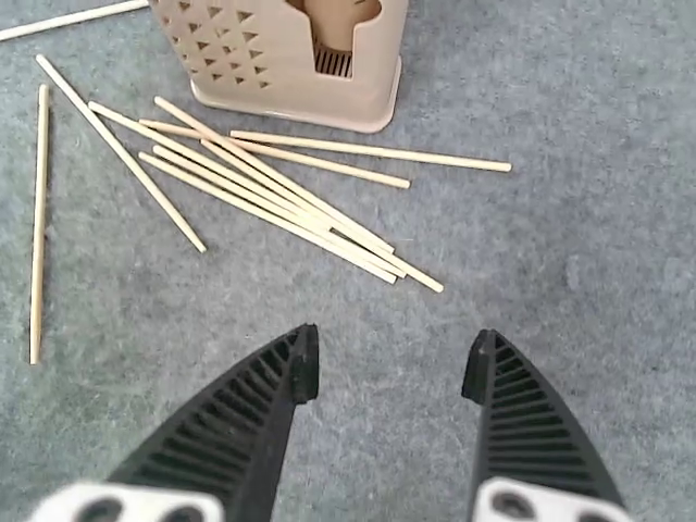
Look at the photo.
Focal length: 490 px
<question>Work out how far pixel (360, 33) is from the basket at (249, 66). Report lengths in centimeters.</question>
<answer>8.2 cm</answer>
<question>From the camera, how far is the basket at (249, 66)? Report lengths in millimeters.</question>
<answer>297 mm</answer>
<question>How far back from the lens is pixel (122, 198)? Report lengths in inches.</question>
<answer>13.0 in</answer>
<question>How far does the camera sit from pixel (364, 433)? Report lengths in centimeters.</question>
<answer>29.8 cm</answer>
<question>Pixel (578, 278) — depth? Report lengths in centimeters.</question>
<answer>32.5 cm</answer>
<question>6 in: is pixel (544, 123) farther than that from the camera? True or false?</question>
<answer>true</answer>
